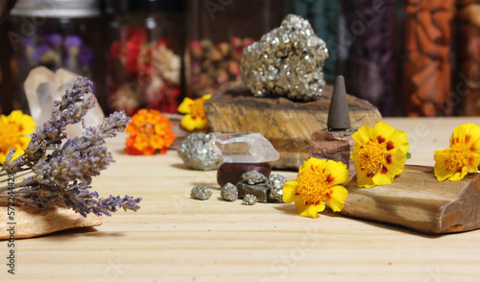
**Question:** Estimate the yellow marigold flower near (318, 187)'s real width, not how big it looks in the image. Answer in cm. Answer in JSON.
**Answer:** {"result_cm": 3.6}

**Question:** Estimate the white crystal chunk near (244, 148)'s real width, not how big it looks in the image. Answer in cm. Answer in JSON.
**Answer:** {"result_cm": 1.6}

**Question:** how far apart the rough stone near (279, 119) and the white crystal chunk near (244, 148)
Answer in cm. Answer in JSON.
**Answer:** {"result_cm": 6.4}

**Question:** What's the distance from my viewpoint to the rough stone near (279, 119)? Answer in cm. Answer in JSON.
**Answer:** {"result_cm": 57.3}

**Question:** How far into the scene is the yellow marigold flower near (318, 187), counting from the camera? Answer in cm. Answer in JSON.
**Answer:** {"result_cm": 45.0}

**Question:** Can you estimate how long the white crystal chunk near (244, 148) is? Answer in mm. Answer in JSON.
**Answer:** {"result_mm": 41}

